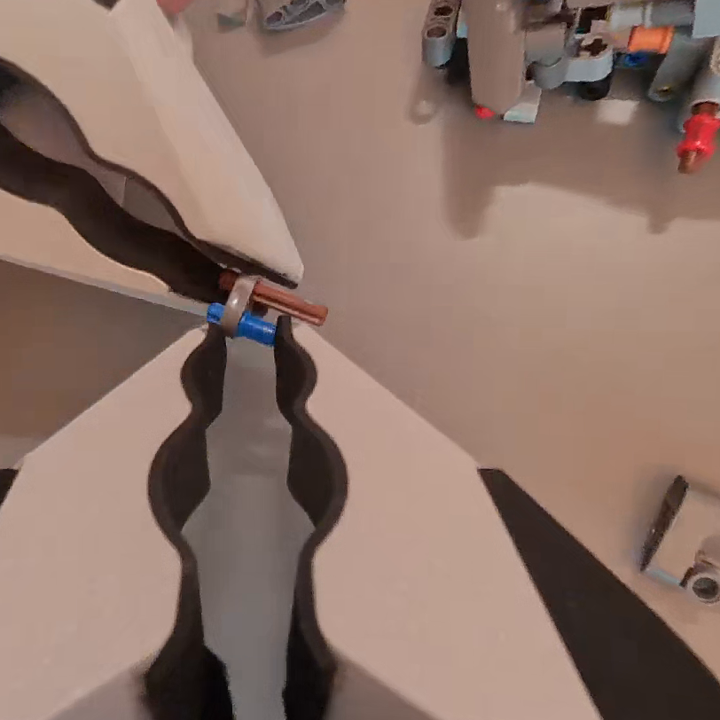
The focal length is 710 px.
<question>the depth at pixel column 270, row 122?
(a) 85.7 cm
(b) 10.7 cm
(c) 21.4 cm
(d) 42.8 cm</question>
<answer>c</answer>
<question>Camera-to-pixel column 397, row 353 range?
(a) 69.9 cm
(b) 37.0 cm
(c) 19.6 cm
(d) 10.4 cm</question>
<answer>c</answer>
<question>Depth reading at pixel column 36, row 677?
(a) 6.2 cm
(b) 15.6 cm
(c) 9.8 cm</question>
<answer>a</answer>
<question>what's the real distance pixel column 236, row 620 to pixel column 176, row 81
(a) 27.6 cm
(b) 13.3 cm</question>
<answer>b</answer>
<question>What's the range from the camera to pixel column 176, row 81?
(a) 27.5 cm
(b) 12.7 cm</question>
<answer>b</answer>
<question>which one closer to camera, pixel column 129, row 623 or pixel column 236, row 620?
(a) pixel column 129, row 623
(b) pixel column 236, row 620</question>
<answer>a</answer>
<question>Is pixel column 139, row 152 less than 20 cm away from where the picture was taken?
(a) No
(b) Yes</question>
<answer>b</answer>
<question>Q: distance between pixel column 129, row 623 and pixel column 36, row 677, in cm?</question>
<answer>1.0 cm</answer>
